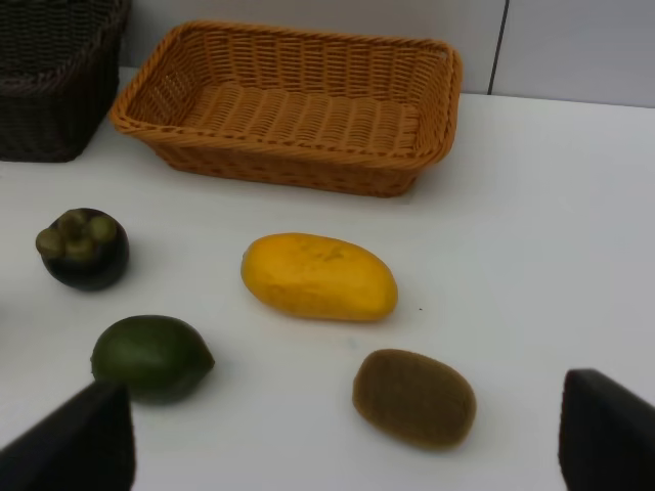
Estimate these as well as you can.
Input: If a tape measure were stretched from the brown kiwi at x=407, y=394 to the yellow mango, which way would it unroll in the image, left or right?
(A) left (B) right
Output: A
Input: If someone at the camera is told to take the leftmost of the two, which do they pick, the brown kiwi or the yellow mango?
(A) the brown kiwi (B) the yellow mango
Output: B
